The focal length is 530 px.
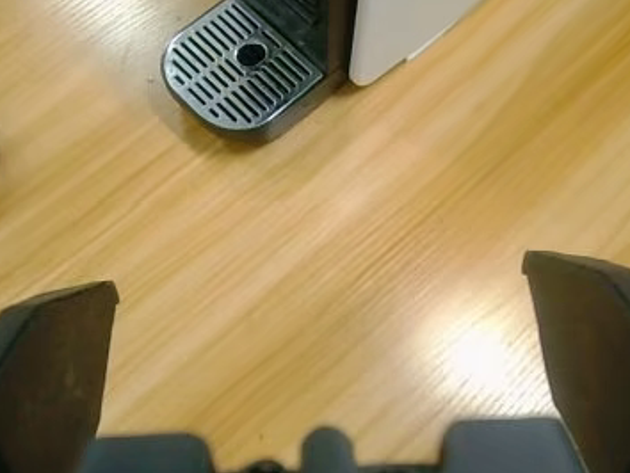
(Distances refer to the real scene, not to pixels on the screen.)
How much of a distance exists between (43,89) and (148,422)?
224 mm

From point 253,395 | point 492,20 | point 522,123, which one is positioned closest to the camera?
point 253,395

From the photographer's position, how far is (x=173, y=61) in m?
0.337

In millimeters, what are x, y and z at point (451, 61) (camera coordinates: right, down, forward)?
(91, -116, 378)

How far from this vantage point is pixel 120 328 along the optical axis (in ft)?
0.969

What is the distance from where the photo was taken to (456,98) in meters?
0.367

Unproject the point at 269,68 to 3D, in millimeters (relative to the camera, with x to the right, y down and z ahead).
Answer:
(-27, -100, 339)

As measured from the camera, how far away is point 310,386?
28.6 centimetres

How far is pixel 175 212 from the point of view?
325 mm

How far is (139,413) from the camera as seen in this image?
27.6cm

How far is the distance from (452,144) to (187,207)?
0.565ft

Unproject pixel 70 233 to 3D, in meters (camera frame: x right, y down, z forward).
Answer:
(-0.145, -0.001, 0.316)

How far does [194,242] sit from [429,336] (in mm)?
149

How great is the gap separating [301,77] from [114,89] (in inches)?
4.81

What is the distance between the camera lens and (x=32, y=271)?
1.004ft

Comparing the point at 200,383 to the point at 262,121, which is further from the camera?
the point at 262,121

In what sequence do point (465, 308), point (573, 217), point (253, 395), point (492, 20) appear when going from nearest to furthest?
point (253, 395) → point (465, 308) → point (573, 217) → point (492, 20)

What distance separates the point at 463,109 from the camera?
36.4cm

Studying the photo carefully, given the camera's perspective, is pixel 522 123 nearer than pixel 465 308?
No

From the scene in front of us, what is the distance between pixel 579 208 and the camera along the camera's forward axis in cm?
33.7

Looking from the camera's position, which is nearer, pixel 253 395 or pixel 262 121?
pixel 253 395

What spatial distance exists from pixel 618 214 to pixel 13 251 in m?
0.367

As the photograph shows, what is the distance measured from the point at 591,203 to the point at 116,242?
29.3 centimetres
